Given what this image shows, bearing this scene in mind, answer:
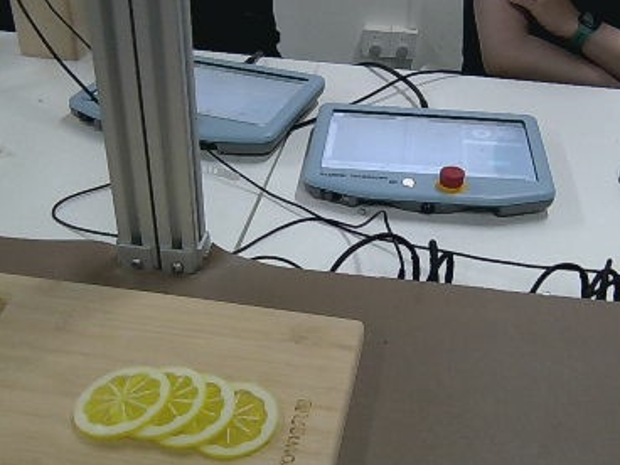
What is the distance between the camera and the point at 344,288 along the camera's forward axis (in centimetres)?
61.9

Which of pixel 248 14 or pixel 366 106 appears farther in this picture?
pixel 248 14

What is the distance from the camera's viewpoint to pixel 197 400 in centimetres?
48.4

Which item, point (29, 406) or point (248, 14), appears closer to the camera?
point (29, 406)

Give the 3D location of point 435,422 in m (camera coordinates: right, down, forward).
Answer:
(0.083, 0.125, 0.508)

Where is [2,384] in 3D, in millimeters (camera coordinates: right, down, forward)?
(-194, 97, 513)

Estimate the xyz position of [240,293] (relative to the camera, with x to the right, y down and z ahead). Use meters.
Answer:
(-0.053, 0.047, 0.604)

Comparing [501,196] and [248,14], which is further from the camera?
[248,14]

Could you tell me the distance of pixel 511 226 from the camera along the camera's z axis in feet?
2.891

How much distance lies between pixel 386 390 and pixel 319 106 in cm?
66.3

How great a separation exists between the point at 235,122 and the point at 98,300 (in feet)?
1.604

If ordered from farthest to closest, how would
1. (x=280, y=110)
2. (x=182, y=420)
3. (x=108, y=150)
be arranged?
(x=280, y=110)
(x=108, y=150)
(x=182, y=420)

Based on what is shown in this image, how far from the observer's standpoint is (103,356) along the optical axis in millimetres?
534

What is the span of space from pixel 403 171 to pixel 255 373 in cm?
46.2

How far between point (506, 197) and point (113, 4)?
515mm

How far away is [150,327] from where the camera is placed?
1.825 feet

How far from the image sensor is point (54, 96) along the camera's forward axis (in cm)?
114.7

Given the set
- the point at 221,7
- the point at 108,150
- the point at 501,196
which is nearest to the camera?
the point at 108,150

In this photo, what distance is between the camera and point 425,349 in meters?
0.564

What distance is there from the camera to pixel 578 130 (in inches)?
42.63

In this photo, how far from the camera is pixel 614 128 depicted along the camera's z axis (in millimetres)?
1090

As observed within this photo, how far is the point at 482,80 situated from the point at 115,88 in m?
0.801

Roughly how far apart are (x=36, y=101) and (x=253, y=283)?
656 millimetres
